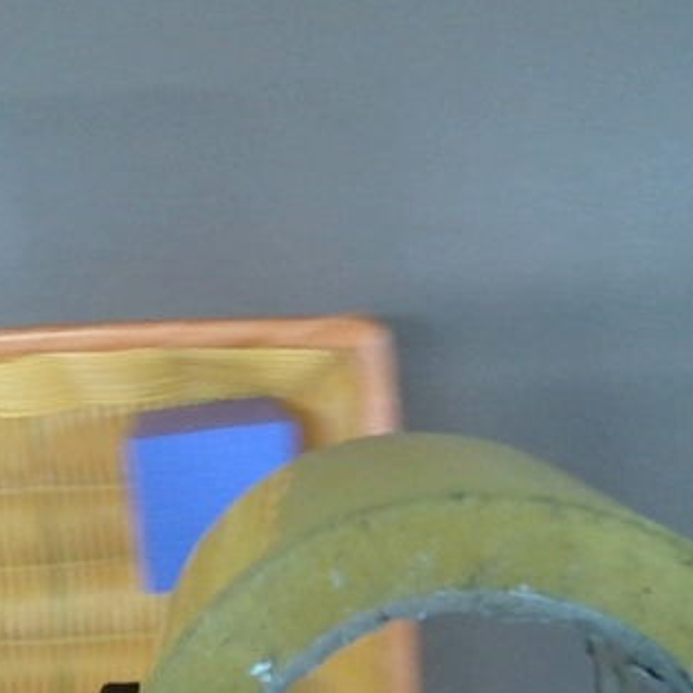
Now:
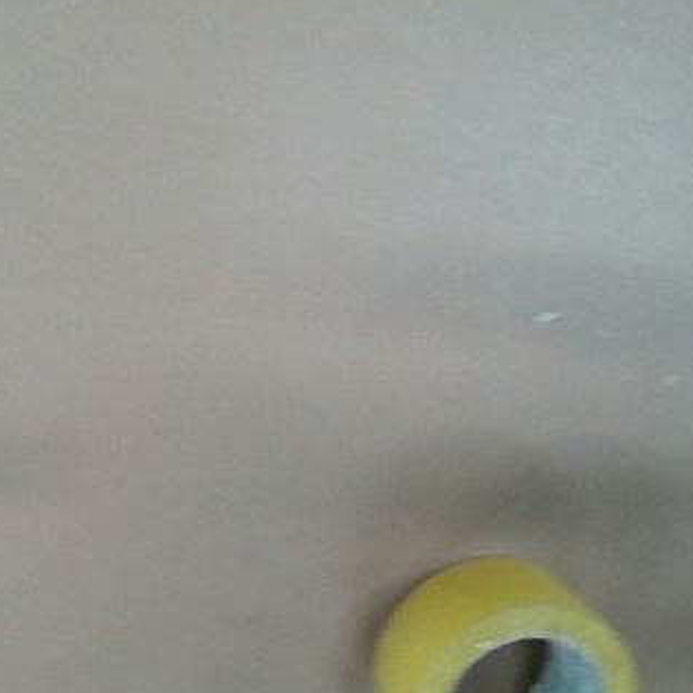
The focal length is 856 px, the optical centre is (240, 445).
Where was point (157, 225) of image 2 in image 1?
out of view
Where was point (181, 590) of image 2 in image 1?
out of view
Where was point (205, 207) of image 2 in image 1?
out of view
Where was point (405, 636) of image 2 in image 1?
out of view
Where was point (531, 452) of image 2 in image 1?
out of view
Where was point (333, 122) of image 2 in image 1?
out of view
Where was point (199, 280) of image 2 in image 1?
out of view
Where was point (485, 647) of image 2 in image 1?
out of view
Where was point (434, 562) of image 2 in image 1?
out of view
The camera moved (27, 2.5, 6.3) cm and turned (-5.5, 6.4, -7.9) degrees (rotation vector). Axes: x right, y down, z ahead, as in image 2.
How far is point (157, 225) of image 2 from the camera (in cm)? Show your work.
In image 1: out of view, so can't triangulate
Depth ≈ 34.4 cm
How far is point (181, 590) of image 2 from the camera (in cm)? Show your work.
In image 1: out of view, so can't triangulate
Depth ≈ 39.1 cm
